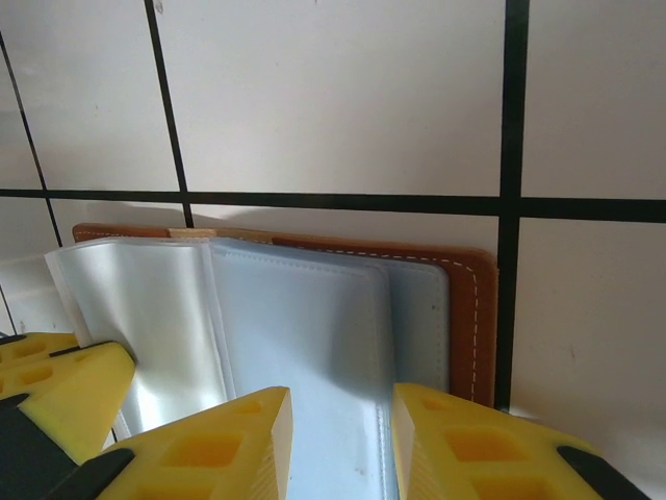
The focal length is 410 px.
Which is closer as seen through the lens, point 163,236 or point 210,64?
point 210,64

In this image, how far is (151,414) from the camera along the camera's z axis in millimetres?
171

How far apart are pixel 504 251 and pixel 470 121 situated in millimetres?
27

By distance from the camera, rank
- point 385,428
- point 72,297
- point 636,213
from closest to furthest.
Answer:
point 636,213, point 385,428, point 72,297

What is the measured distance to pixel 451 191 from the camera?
0.284 feet

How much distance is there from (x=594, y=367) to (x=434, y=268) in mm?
37

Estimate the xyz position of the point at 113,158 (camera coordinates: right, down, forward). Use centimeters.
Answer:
(-8.0, -3.5, 15.0)

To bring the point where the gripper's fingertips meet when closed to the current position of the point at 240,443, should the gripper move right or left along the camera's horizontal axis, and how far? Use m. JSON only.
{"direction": "left", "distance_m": 0.017}

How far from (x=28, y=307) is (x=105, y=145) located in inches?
5.95

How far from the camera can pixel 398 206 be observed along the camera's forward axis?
0.309 feet

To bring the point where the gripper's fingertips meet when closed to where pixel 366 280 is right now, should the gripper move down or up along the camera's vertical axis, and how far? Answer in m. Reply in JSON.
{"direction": "up", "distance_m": 0.029}

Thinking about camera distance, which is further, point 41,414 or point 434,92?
point 41,414

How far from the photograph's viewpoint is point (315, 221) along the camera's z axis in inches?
4.25

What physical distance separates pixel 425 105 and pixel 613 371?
64mm

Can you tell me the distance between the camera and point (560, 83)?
0.07 m

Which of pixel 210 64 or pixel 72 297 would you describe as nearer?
pixel 210 64

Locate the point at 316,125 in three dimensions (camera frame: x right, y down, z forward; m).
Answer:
(-0.004, -0.031, 0.099)

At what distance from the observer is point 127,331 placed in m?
0.15

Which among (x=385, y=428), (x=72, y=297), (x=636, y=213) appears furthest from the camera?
(x=72, y=297)

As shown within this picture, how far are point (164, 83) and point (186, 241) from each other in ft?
0.16

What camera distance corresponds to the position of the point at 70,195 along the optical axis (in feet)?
0.58

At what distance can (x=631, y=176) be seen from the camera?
0.07 metres

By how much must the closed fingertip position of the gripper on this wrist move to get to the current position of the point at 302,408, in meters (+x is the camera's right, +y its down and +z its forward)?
(-0.011, 0.009, 0.022)

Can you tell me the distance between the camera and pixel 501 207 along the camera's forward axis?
8.2 cm

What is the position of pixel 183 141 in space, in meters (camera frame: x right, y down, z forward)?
(-0.046, -0.035, 0.127)

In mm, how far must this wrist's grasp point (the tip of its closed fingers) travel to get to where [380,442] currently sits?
18

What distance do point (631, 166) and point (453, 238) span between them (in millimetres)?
34
